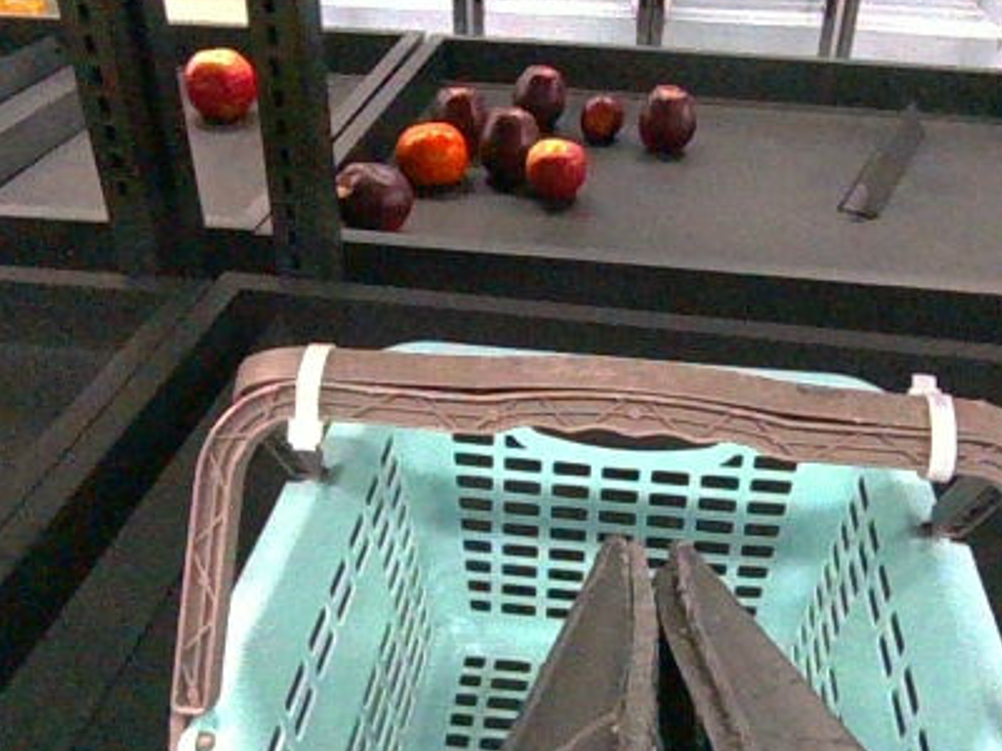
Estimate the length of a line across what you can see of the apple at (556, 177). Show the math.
Physical size ≈ 7.4 cm
Opposite edges: (556, 138), (556, 201)
Size in pixels = 201 - 138 = 63 px
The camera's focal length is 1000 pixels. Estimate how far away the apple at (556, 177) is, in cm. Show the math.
Depth = focal length × physical size / size in pixels = 1000 × 7.4 / 63 = 117.5 cm
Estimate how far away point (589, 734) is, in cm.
7.3
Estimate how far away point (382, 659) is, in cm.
50.4
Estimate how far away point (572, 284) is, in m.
0.937
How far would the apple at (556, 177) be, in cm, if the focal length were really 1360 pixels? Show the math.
Depth = focal length × physical size / size in pixels = 1360 × 7.4 / 63 = 159.7 cm
